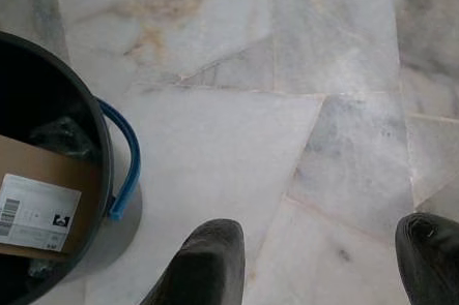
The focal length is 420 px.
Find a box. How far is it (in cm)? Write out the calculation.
Position in the image: (20, 199)
Endpoints: (8, 253), (23, 142)
Size in the image = sqrt((23 - 8)**2 + (253 - 142)**2) = 112 px
Real size ~ 14.7 cm
Distance from the camera = focal length * real size / size in the image = 420 * 14.7 / 112 = 55.1 cm
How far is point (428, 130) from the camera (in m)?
0.72
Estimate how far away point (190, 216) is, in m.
0.68
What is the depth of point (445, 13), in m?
0.74
